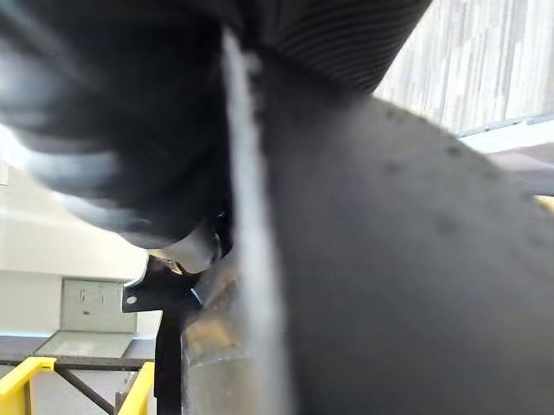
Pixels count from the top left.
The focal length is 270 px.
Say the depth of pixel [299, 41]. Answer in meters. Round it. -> 0.06 m
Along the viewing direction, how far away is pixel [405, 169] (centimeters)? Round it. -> 5 cm
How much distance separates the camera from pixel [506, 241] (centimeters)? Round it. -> 4 cm
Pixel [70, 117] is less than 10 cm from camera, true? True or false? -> true
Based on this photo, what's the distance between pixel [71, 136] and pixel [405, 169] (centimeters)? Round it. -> 6 cm
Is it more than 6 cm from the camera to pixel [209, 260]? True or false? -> true
